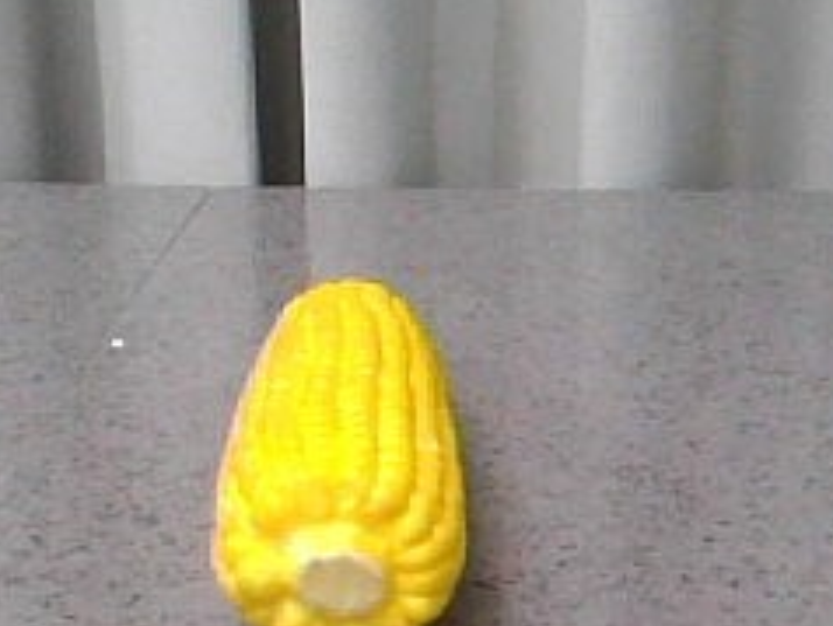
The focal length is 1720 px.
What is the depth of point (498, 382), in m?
0.500
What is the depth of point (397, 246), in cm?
63.9
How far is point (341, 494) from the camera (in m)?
0.329
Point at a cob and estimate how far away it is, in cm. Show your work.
Position in the image: (341, 540)
Edge pixels: (222, 468), (460, 468)
Apparent size = 460 - 222 = 238 px
Real size ~ 4.8 cm
Depth = focal length * real size / apparent size = 1720 * 4.8 / 238 = 34.7 cm
